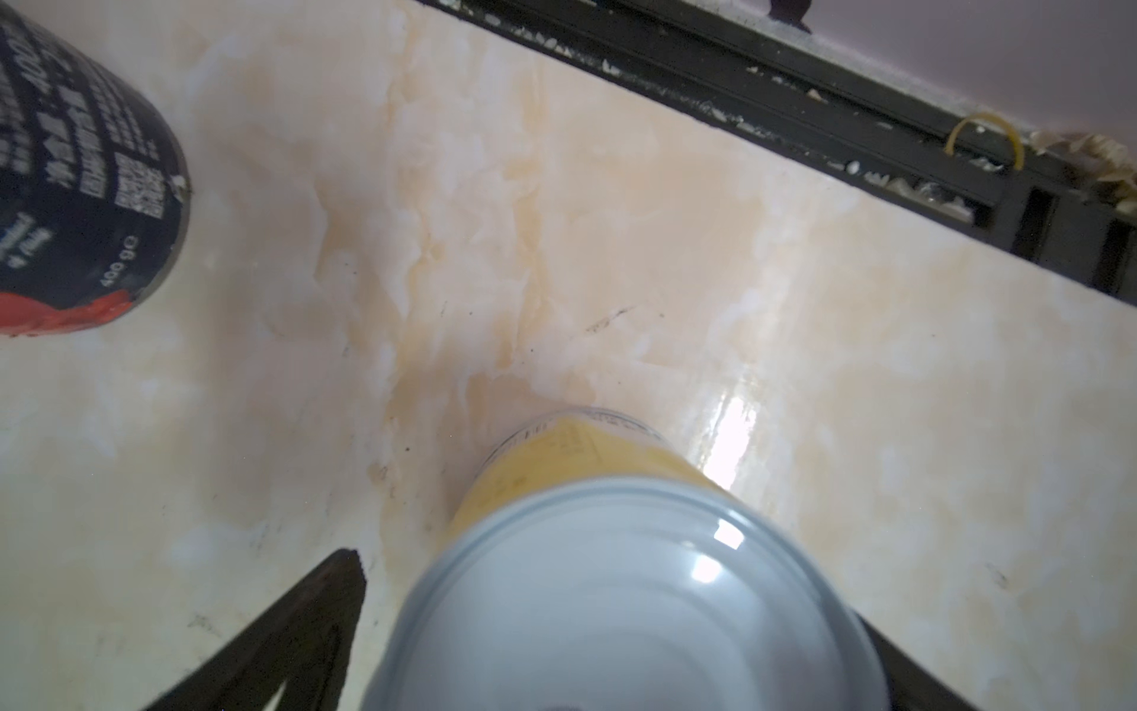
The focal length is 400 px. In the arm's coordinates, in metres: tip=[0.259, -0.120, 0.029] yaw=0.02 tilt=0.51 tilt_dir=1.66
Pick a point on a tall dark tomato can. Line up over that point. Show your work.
Tall dark tomato can: pixel (92, 164)
Where the gripper would land: (550, 524)
Error right in the image ≈ -0.102 m
Error up in the image ≈ 0.087 m
Image right, in the arm's axes = (cos(yaw), sin(yaw)) = (cos(0.02), sin(0.02)) = (1.000, 0.020)
Image up, in the arm's axes = (-sin(yaw), cos(yaw)) = (-0.020, 1.000)
Move = error right × image right + error up × image up = -0.102 × (1.000, 0.020) + 0.087 × (-0.020, 1.000) = (-0.104, 0.085) m
Goal = tip + move = (0.259, -0.120) + (-0.104, 0.085) = (0.155, -0.035) m
Length of the move = √((-0.104)² + 0.085²) = 0.134 m
Already lined up (within 0.02 m)? 0.134 ≥ 0.02, so no
